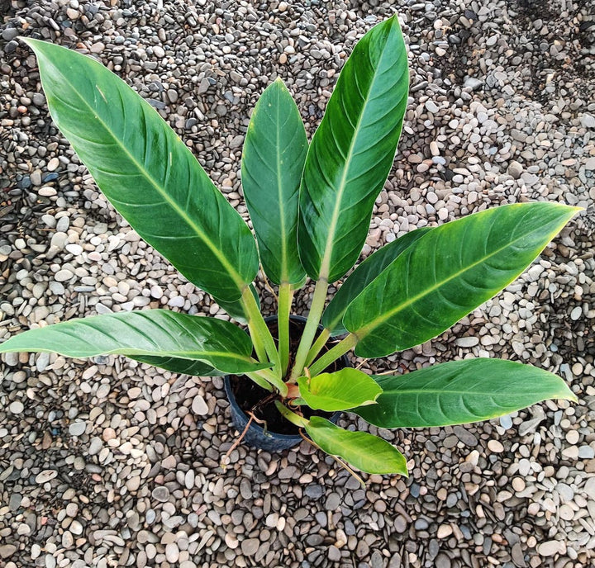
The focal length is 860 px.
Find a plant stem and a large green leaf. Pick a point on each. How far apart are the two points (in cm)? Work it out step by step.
Plant stem: at (310, 327), depth ≈ 99.2 cm
Large green leaf: at (146, 172), depth ≈ 82.3 cm
Difference across the image ≈ 22.3 cm
Depth difference = 99.2 - 82.3 = 16.9 cm
Straight-line distance = √(difference across the image² + depth difference²) = √(22.3² + 16.9²) = 28.0 cm
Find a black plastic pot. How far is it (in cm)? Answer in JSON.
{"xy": [255, 428], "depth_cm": 103.3}
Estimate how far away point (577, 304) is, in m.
1.257
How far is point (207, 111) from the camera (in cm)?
136.6
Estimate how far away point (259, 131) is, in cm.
93.6
